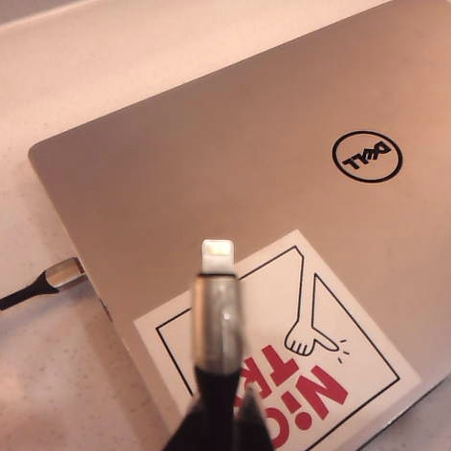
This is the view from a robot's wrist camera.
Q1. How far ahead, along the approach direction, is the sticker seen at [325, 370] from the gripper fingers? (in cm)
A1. 6.8

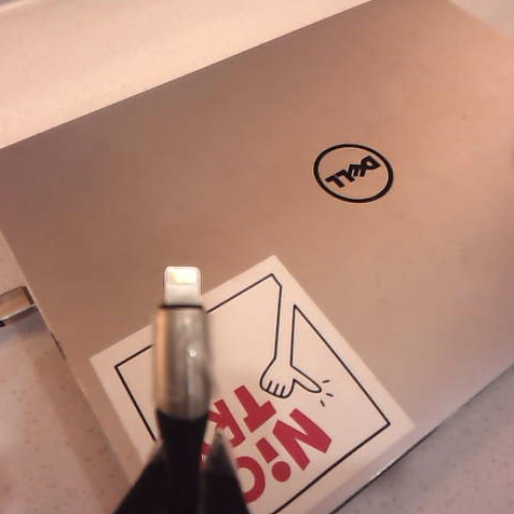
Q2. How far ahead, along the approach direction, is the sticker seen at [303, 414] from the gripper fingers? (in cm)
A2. 6.8

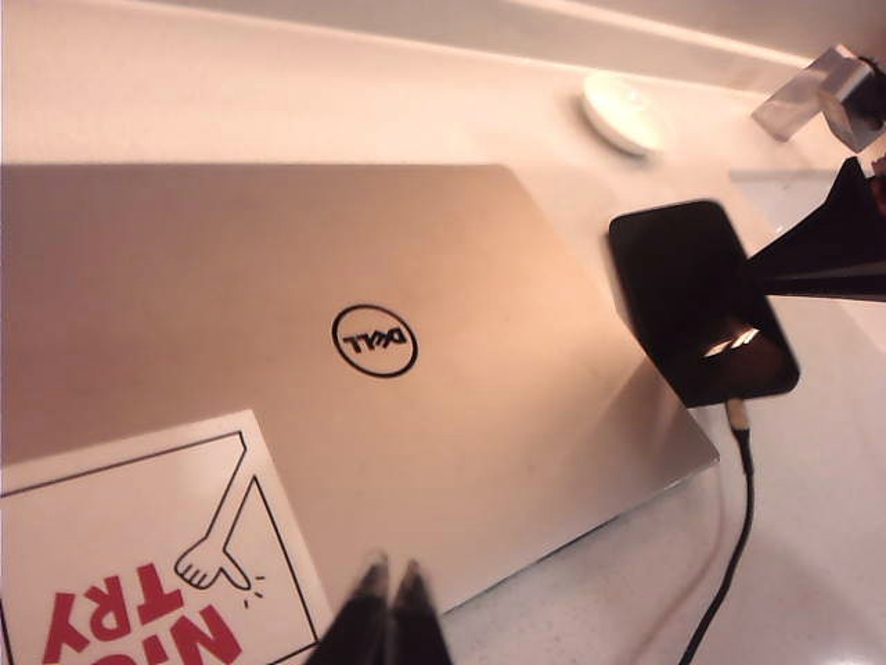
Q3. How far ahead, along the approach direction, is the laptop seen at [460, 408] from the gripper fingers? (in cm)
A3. 16.4

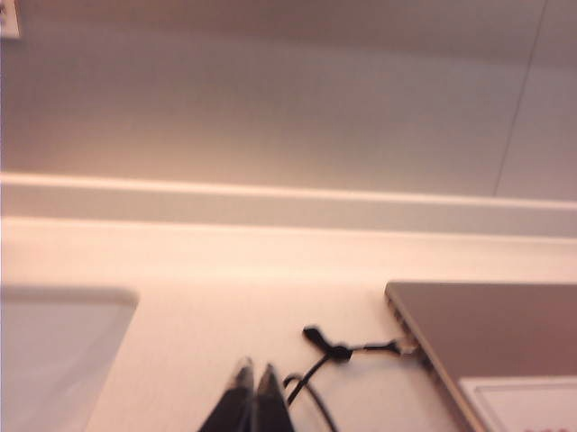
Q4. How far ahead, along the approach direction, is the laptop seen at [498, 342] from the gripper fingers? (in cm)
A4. 16.8

